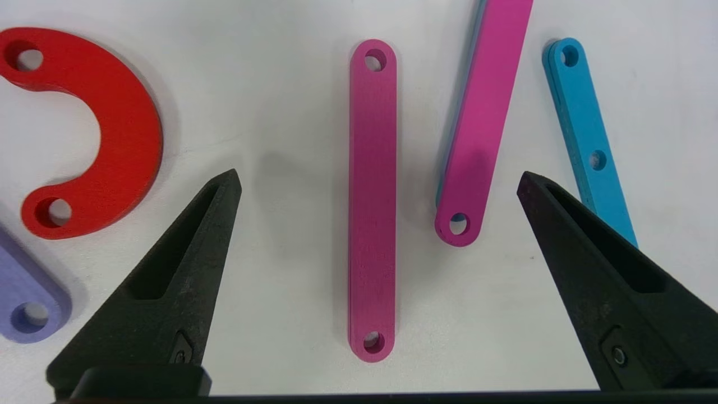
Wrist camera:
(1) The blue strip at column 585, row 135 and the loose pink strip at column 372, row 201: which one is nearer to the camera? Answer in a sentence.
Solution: Of the blue strip at column 585, row 135 and the loose pink strip at column 372, row 201, the one in front from the camera's view is the loose pink strip.
